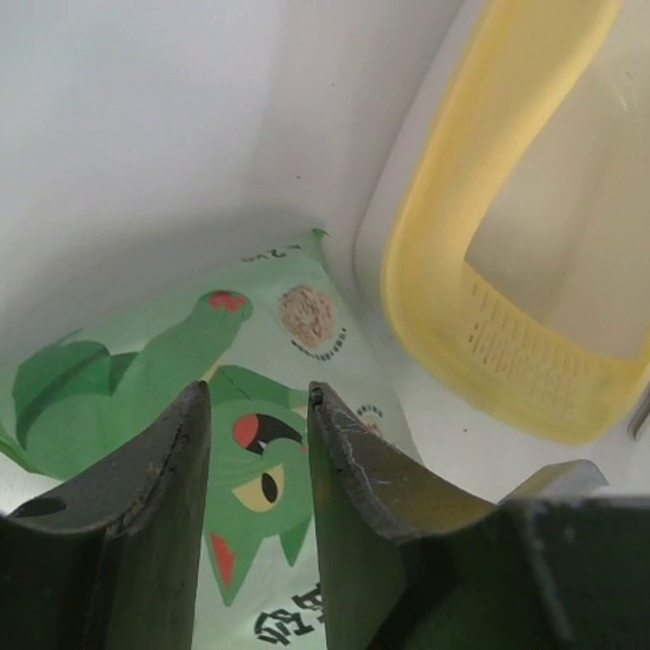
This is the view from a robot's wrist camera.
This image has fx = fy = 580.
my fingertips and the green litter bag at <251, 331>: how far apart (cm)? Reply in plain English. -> Measured from the fingertips, the green litter bag at <251, 331> is 15.6 centimetres away.
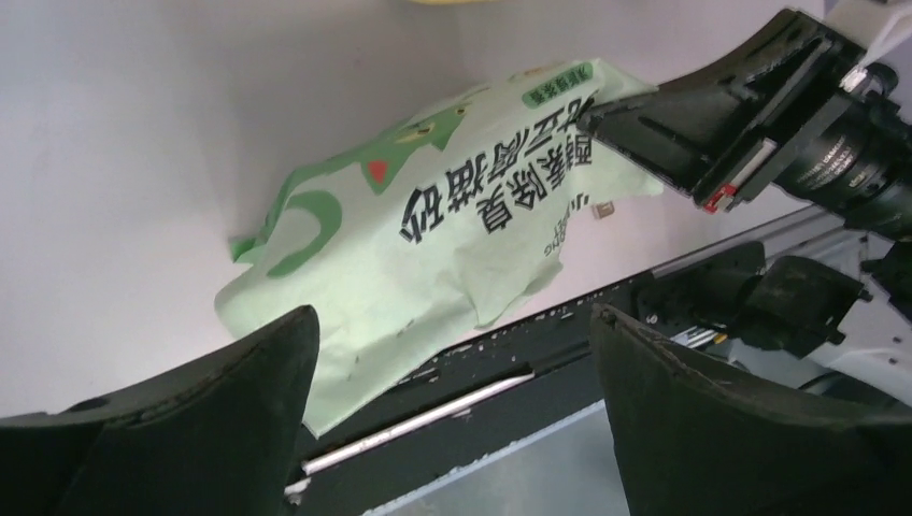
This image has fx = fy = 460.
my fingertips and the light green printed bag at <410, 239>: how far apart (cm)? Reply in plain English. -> Measured from the fingertips, the light green printed bag at <410, 239> is 8.9 centimetres away.
